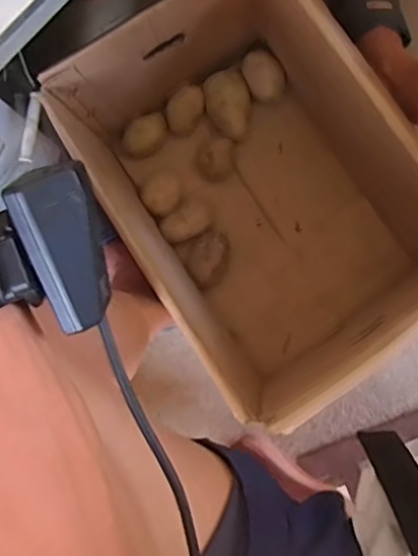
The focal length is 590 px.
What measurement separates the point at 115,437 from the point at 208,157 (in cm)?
49.2

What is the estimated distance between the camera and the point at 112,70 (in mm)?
634

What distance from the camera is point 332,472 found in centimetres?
74.5

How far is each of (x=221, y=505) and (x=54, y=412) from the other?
0.14m

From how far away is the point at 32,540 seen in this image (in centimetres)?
25.0

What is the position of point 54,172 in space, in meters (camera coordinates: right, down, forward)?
(-0.063, -0.045, 0.248)

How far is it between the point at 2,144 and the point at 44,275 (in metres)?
0.41

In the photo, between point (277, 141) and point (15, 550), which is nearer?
point (15, 550)

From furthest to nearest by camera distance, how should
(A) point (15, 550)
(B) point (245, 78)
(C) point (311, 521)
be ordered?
(B) point (245, 78)
(C) point (311, 521)
(A) point (15, 550)

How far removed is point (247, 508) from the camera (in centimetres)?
35.9

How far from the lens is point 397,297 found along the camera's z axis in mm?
769

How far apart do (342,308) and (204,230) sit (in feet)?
0.69

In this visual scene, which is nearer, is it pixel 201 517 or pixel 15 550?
pixel 15 550

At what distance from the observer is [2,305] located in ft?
0.83

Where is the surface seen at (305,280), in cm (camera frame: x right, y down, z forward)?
(13.1, 0.0, 78.2)

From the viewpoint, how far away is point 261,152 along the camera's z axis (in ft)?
2.61

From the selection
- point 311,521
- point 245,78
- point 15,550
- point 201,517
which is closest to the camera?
point 15,550

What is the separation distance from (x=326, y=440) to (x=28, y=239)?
24.43 inches

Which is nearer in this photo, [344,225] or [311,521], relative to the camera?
[311,521]

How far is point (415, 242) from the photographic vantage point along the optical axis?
0.75m

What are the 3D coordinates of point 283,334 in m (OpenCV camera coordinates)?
(0.099, 0.070, 0.776)

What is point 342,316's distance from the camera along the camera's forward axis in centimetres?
77.9

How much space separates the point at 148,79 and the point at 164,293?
0.29m
